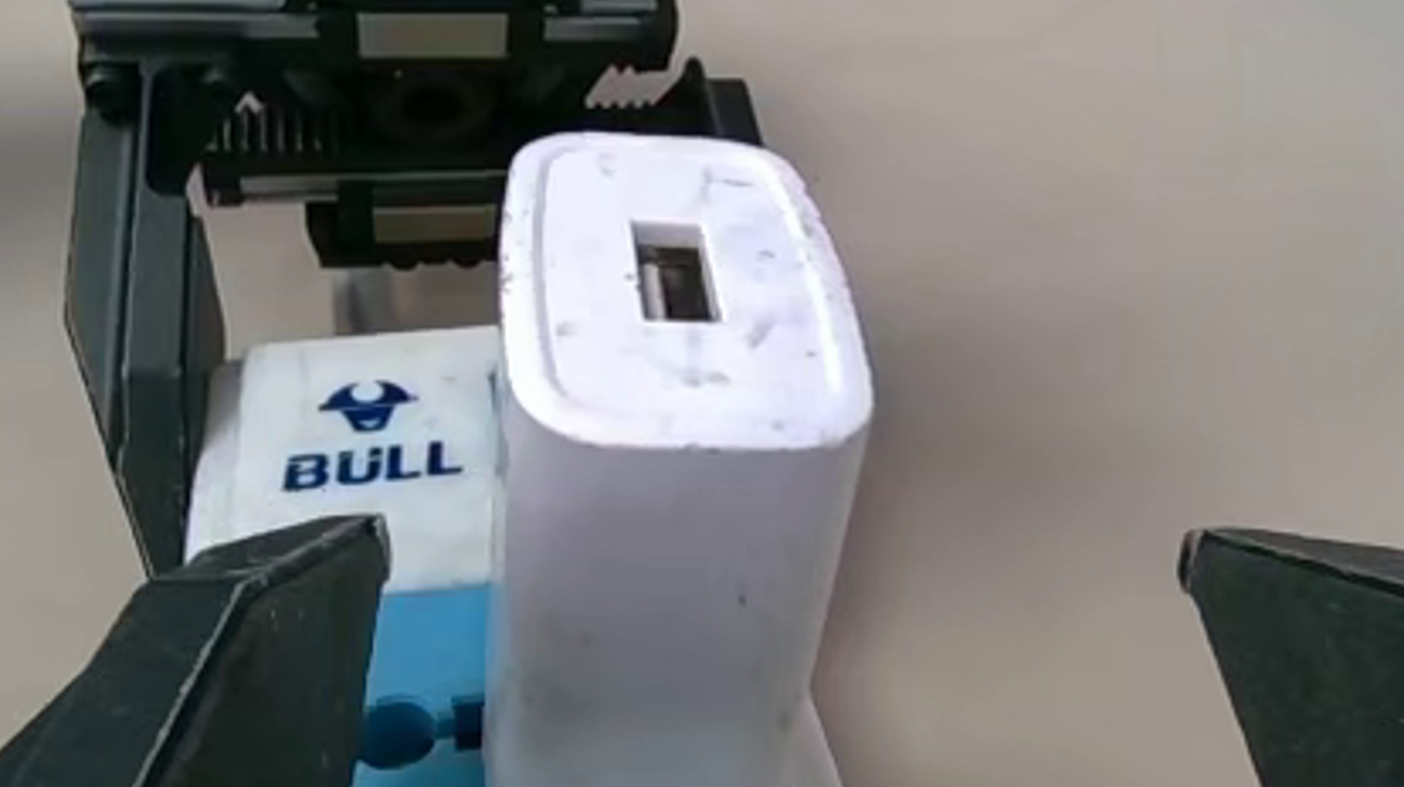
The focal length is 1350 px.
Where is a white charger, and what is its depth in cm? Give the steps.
Location: (669, 503)
Endpoints: (496, 511), (845, 520)
Apparent span = sqrt((845 - 496)^2 + (520 - 511)^2) = 349 px
Actual span: about 2.5 cm
Depth = focal length * actual span / apparent span = 1350 * 2.5 / 349 = 9.7 cm
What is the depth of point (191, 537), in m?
0.14
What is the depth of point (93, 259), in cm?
15.7
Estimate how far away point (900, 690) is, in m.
0.16
